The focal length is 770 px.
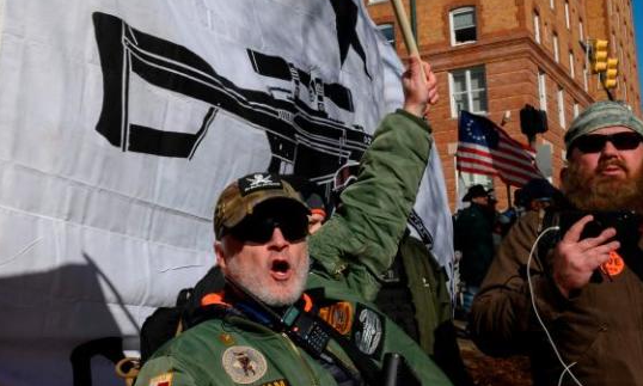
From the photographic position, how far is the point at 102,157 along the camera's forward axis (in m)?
2.83

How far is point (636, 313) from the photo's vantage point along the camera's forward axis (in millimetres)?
2523

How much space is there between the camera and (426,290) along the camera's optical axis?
13.5 ft

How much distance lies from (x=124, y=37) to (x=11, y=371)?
1.37 meters

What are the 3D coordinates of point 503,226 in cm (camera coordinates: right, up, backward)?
(313, -59, -1392)

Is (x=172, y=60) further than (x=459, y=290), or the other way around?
(x=459, y=290)

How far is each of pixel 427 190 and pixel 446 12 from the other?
93.1 ft

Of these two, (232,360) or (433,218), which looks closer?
(232,360)

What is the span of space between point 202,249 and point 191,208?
0.22 metres

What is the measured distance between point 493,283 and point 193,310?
3.74 ft

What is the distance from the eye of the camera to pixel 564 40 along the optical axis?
4011 centimetres

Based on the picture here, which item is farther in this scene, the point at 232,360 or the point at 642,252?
the point at 642,252

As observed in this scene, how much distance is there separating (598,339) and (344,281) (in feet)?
3.04

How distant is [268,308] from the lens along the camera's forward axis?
2.07 meters

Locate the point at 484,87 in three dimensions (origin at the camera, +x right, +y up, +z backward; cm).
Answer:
(666, 434, -3331)

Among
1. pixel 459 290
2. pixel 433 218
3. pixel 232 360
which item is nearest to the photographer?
pixel 232 360

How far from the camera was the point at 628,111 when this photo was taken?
282 cm

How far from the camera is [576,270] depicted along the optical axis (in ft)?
7.87

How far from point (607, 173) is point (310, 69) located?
7.70 ft

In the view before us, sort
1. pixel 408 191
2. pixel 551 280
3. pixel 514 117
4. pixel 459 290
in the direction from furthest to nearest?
1. pixel 514 117
2. pixel 459 290
3. pixel 408 191
4. pixel 551 280

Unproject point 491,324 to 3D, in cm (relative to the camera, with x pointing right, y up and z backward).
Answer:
(58, -46, -275)

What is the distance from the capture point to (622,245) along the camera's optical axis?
2.58 meters

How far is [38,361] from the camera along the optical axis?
2511 millimetres
